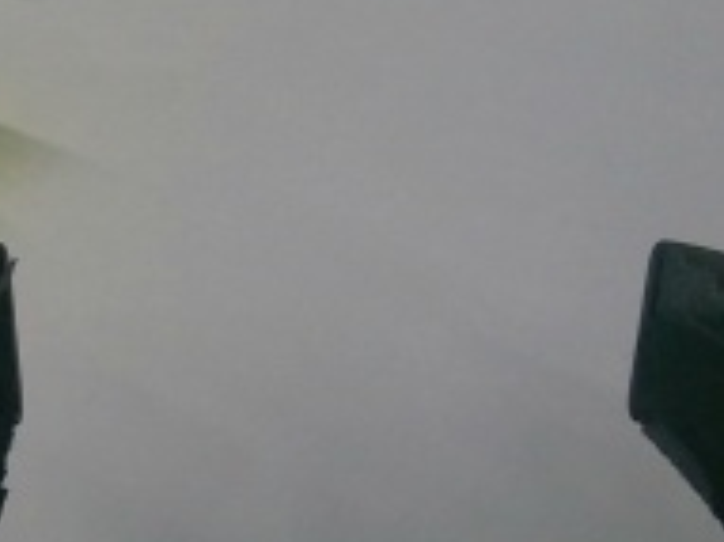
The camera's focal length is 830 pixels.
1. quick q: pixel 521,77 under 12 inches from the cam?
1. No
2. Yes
2
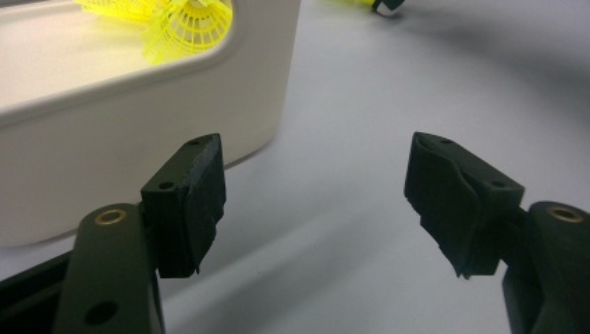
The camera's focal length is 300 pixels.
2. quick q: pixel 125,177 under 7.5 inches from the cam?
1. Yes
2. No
1
